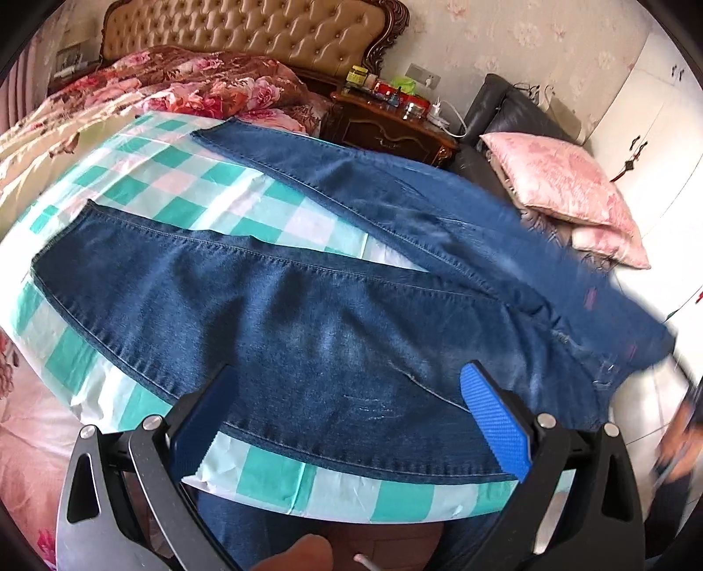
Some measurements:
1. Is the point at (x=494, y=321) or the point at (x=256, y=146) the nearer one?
The closer one is the point at (x=494, y=321).
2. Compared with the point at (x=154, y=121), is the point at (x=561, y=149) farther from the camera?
Yes
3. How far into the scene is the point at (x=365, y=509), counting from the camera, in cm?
The point at (x=365, y=509) sits about 17.0cm away.
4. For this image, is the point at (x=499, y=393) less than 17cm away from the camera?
Yes
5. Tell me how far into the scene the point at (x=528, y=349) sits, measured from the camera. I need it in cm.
32.4cm or so.
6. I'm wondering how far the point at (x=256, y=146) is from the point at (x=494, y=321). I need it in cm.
49.2cm
